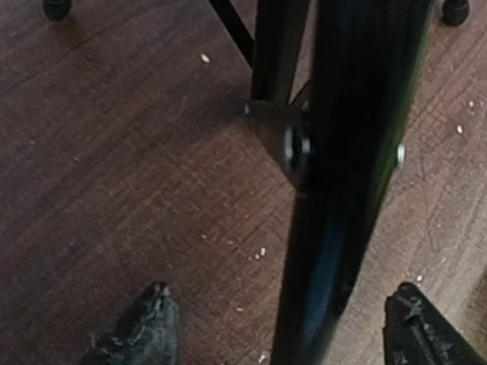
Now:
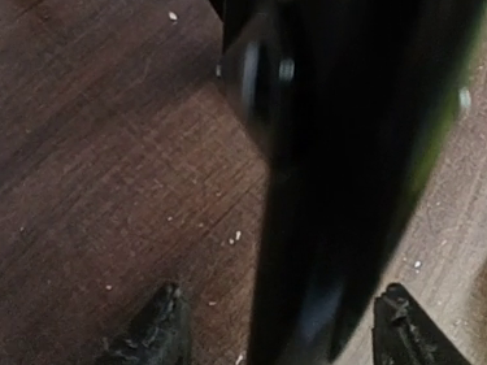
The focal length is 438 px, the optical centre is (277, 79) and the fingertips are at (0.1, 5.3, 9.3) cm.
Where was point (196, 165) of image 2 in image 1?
[227, 191]
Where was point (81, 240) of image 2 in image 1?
[125, 255]
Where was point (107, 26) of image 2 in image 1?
[146, 66]
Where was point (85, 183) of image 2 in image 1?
[128, 205]
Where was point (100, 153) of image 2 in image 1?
[142, 180]
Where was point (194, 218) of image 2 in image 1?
[225, 236]
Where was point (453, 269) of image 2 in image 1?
[452, 283]
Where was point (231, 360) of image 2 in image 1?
[255, 359]
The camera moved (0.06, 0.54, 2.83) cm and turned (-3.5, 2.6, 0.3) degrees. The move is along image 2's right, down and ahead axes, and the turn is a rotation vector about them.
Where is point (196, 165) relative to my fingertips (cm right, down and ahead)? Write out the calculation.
In image 1: (227, 191)
Lens distortion: small
Without the rotation = (227, 191) rotated by (3.5, -2.6, -0.3) degrees = (208, 164)
Parallax in x = 208 - 196 = 12 px
Pixels from centre = 208 - 277 = -69 px
Depth = (focal length × move right - pixels from centre × move ahead) / parallax = (438 × 0.06 - (-69) × 2.83) / 12 = (26.28 - (-195.27)) / 12 = 221.55 / 12 = 18.5 cm
Right of the camera = (x - centre x) × depth / focal length = (196 - 277) × 18.5 / 438 = -3.4 cm
Down from the camera = (y - centre y) × depth / focal length = (165 - 79) × 18.5 / 438 = 3.6 cm
Offset = (right, down, depth) - fingertips = (-3.4, 3.6, 18.5) - (0.1, 5.3, 9.3) = (-3.5, -1.7, 9.2) cm
Would the fingertips close on that exact spot? no
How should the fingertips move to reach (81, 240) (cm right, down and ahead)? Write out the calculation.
In image 1: (125, 255)
Lens distortion: too large to triangulate
Estimated depth ≈ 15.3 cm
Right of the camera ≈ -7.8 cm
Down from the camera ≈ 6.4 cm
Offset = (right, down, depth) - fingertips = (-7.8, 6.4, 15.3) - (0.1, 5.3, 9.3) = (-7.9, 1.1, 6.0) cm
Would the fingertips close on that exact spot? no
